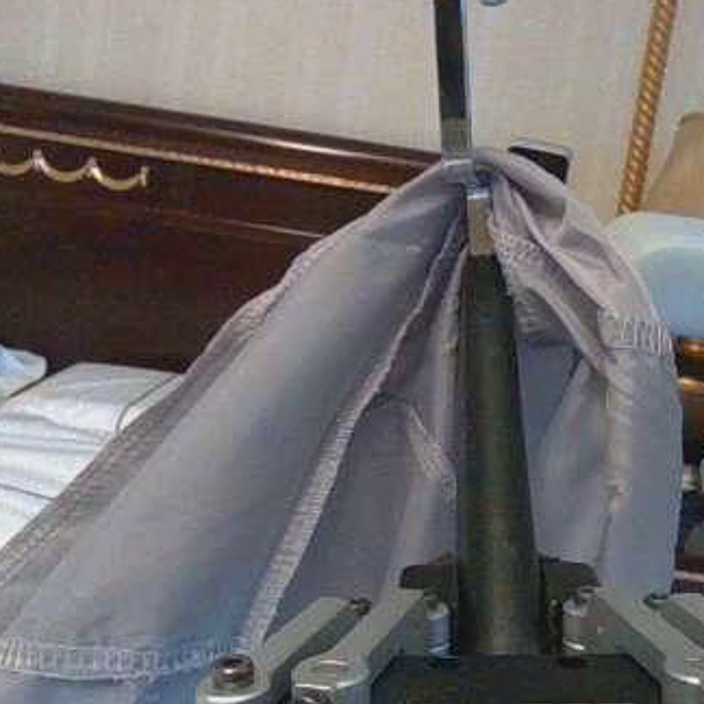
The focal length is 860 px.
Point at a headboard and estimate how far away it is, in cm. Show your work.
Location: (61, 227)
Opposite edges: (47, 358), (89, 99)
Apparent size = √((89 - 47)² + (358 - 99)²) = 262 px
Real size ≈ 53.8 cm
Distance = focal length · real size / apparent size = 860 · 53.8 / 262 = 176.6 cm
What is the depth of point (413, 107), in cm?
178.0
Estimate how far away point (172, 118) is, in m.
1.725
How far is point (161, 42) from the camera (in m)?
1.754
